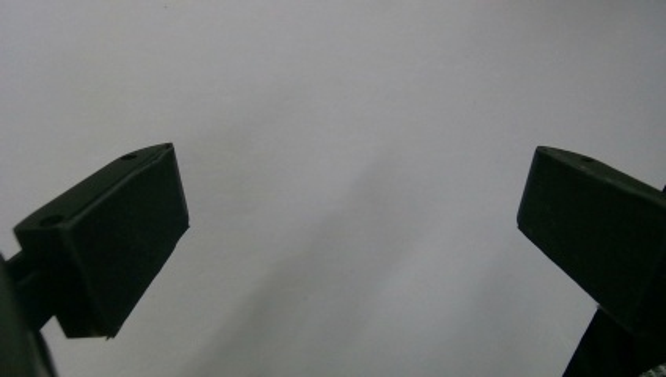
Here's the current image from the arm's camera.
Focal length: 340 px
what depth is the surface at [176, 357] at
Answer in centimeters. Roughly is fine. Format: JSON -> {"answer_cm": 14}
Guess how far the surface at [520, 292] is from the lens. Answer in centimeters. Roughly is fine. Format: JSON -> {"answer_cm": 16}
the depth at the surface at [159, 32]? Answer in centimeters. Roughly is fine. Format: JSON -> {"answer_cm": 21}
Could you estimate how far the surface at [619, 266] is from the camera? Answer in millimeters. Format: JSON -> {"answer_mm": 64}
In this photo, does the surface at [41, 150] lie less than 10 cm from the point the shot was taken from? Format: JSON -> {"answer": false}
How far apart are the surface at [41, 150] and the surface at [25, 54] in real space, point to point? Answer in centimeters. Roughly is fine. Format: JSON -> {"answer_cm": 7}
